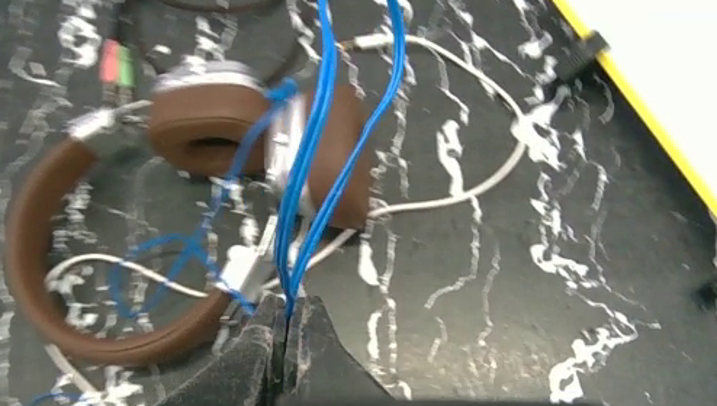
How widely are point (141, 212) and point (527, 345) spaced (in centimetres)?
24.4

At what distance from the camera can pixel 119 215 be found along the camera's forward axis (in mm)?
389

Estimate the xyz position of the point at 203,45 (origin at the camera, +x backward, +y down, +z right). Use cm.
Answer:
(-43.2, -10.8, -10.7)

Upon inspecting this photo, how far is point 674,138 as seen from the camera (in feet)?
1.170

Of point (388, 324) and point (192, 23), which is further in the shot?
point (192, 23)

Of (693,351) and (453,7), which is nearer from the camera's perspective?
(693,351)

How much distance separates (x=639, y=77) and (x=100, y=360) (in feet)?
1.108

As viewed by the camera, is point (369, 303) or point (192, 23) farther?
point (192, 23)

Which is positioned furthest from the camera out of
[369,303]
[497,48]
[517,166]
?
[497,48]

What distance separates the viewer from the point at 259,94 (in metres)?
0.342

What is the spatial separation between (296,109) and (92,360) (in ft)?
0.575

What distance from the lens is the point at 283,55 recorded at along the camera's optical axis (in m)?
0.424

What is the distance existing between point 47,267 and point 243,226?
125mm

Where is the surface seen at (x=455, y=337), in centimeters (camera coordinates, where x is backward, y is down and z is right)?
(-35.0, 7.5, 5.3)

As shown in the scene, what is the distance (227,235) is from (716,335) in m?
0.279

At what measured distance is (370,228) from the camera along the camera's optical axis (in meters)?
0.375

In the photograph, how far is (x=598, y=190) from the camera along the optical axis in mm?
377

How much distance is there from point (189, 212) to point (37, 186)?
9.0cm

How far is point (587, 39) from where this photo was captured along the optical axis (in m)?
0.375

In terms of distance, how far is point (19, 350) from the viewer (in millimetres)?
361

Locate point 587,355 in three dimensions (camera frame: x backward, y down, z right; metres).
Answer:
(-0.343, 0.083, 0.123)

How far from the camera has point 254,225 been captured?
38.2 cm

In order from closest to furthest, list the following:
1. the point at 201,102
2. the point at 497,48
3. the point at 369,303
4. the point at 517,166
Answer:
the point at 201,102 < the point at 369,303 < the point at 517,166 < the point at 497,48
